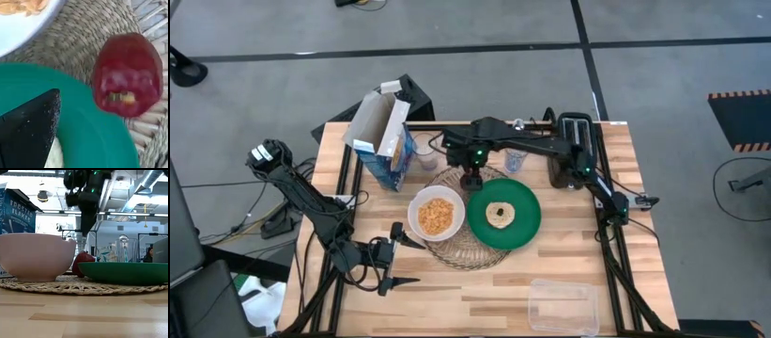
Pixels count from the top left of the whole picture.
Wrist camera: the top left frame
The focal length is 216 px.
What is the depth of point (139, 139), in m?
0.26
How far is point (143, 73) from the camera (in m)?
0.17
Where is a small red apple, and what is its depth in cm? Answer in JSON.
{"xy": [127, 74], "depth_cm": 16.5}
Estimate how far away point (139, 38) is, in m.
0.19
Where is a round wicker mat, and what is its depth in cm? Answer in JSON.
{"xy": [160, 14], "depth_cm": 23.9}
